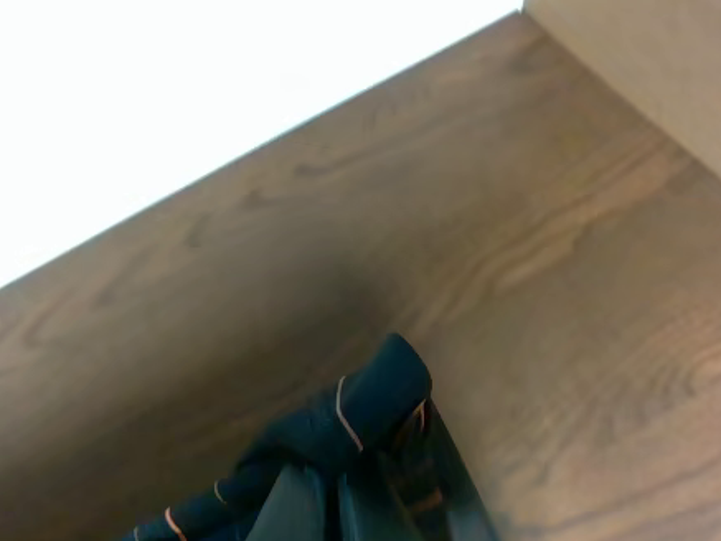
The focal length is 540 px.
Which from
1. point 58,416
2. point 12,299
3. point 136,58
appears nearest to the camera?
point 136,58

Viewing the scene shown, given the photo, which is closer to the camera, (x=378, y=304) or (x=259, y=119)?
(x=378, y=304)

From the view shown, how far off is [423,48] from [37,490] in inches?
28.30

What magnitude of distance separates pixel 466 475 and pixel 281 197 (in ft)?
1.29

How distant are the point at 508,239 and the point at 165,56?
16.59 inches

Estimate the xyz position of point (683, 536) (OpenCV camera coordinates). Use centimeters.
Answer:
(27.0, 22.3, 45.7)

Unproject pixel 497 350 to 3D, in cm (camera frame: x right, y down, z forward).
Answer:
(13.9, 8.2, 55.3)

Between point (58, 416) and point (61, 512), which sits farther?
point (58, 416)

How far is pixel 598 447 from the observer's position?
49.8cm

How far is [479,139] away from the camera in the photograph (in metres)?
0.68

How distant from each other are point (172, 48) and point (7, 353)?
430 millimetres

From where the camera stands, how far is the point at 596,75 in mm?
689

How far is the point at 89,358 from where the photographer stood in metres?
0.62

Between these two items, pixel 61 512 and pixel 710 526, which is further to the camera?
pixel 61 512

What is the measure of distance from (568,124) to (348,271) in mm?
321

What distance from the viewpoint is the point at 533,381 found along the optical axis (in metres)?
0.53

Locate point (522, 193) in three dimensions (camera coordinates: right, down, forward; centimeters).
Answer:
(18.5, -8.8, 63.0)

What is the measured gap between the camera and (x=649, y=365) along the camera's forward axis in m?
0.52

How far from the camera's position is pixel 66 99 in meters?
0.54

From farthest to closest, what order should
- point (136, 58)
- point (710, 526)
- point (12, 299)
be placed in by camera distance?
point (12, 299) → point (136, 58) → point (710, 526)

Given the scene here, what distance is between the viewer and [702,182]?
600mm

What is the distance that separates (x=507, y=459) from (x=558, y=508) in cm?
5.8

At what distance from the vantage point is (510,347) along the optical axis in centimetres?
55.2
